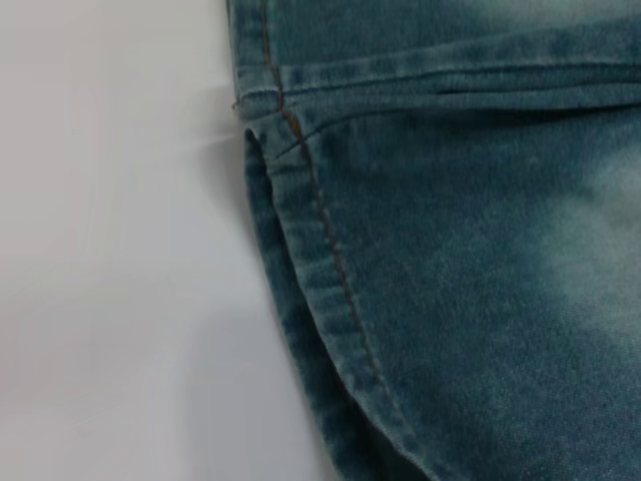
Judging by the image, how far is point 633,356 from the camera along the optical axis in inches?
8.59

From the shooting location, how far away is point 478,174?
0.747 feet

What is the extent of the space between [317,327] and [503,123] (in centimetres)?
10.0

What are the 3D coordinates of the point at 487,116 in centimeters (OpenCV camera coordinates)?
(6.2, -4.6, 22.1)

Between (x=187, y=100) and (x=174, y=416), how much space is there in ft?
0.403

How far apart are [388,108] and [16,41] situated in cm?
15.8

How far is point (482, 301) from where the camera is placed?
0.733 feet

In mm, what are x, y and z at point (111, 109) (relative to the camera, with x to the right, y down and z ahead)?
(-81, -54, 247)

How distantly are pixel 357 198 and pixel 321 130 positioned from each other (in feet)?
0.095

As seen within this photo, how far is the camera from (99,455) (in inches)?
8.43

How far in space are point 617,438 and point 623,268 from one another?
6.1 centimetres

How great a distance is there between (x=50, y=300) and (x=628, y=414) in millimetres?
211

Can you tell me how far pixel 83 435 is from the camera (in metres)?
0.216

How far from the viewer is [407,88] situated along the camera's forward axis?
218 mm

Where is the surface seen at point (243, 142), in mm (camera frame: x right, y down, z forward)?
(-26, -37, 225)

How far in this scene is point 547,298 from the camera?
22.3 cm

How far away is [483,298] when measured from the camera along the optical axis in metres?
0.224

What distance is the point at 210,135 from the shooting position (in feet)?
0.800
